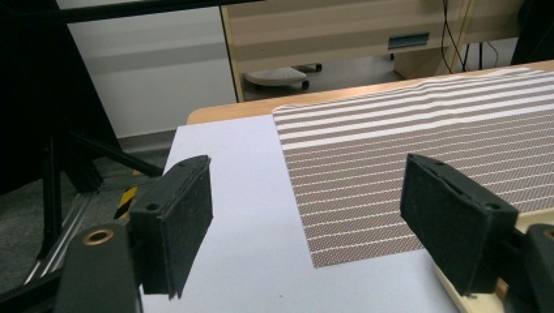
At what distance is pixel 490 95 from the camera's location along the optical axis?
390 mm

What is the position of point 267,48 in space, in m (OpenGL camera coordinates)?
(-0.052, 0.516, -1.355)

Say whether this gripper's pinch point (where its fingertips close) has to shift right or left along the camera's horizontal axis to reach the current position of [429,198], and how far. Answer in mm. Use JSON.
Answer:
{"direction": "right", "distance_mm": 37}

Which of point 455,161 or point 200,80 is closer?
point 455,161

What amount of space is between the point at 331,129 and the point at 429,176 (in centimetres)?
27.0

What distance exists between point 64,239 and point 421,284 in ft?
4.164

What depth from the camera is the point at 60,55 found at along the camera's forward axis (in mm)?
998

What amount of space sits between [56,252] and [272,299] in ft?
3.837

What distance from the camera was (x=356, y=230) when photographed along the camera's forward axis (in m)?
0.228

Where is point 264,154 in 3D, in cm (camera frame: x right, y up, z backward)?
(-1.5, 0.2, -32.4)

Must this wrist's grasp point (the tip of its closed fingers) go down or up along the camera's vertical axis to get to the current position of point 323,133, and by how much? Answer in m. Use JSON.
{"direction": "up", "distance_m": 0.035}

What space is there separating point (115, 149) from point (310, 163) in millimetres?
1163

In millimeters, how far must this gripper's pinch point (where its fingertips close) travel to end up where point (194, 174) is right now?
44

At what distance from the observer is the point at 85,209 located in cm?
118.6

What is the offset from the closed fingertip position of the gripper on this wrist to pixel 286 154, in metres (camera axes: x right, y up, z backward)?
(0.000, 0.010, -0.206)

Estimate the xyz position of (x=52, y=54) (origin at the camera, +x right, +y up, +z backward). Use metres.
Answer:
(-0.794, 0.362, -0.992)

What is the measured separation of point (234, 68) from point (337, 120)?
3.629 ft

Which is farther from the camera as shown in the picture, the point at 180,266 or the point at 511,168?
the point at 511,168

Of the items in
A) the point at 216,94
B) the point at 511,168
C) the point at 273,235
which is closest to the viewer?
the point at 273,235

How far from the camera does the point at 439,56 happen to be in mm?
1550

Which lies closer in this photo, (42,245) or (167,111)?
(42,245)

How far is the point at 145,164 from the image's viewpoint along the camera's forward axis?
126.3 centimetres

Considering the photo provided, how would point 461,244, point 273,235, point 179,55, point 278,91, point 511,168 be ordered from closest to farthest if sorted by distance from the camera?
point 461,244 < point 273,235 < point 511,168 < point 179,55 < point 278,91

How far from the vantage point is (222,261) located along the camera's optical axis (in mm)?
215

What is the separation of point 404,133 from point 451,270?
28.1cm

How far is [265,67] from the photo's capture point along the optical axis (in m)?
1.408

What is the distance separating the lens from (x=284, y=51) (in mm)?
1372
